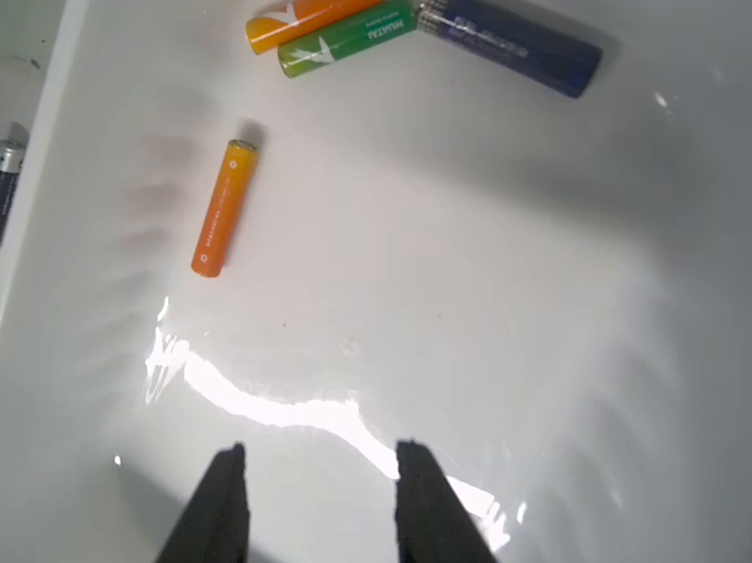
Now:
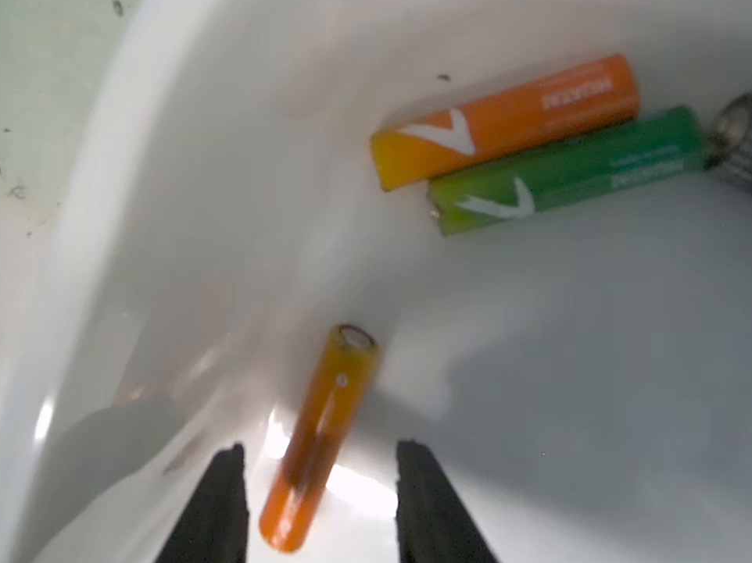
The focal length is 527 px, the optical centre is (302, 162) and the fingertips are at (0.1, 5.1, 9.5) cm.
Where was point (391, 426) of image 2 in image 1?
[266, 191]
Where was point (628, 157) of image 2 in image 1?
[375, 20]
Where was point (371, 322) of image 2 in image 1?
[252, 137]
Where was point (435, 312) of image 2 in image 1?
[287, 123]
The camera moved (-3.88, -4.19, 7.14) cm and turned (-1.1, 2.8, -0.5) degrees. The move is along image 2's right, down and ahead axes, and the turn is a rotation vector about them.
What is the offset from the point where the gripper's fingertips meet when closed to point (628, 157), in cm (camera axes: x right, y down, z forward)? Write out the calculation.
In image 1: (375, 20)
Lens distortion: small
With the camera's turn undone = (375, 20) rotated by (1.1, -2.8, 0.5) degrees = (351, 10)
Parallax in x = 351 - 628 = -277 px
Pixels from centre = 351 - 302 = 49 px
Depth = (focal length × move right - pixels from centre × move ahead) / parallax = (527 × (-3.88) - 49 × 7.14) / (-277) = (-2044.76 - 349.86) / (-277) = -2394.62 / (-277) = 8.6 cm
Right of the camera = (x - centre x) × depth / focal length = (628 - 302) × 8.6 / 527 = 5.3 cm
Down from the camera = (y - centre y) × depth / focal length = (157 - 162) × 8.6 / 527 = -0.1 cm
Offset = (right, down, depth) - fingertips = (5.3, -0.1, 8.6) - (0.1, 5.1, 9.5) = (5.2, -5.2, -0.9) cm
Between the fingers? no
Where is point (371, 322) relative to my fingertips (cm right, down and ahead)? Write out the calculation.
In image 1: (252, 137)
Lens distortion: small
With the camera's turn undone = (252, 137) rotated by (1.1, -2.8, 0.5) degrees = (226, 126)
Parallax in y = 126 - 322 = -196 px
Pixels from centre = 126 - 162 = -36 px
Depth = (focal length × move down - pixels from centre × move ahead) / parallax = (527 × (-4.19) - (-36) × 7.14) / (-196) = (-2208.13 - (-257.04)) / (-196) = -1951.09 / (-196) = 10.0 cm
Right of the camera ≈ 1.3 cm
Down from the camera ≈ 2.8 cm
Offset = (right, down, depth) - fingertips = (1.3, 2.8, 10.0) - (0.1, 5.1, 9.5) = (1.2, -2.3, 0.5) cm
Between the fingers? no
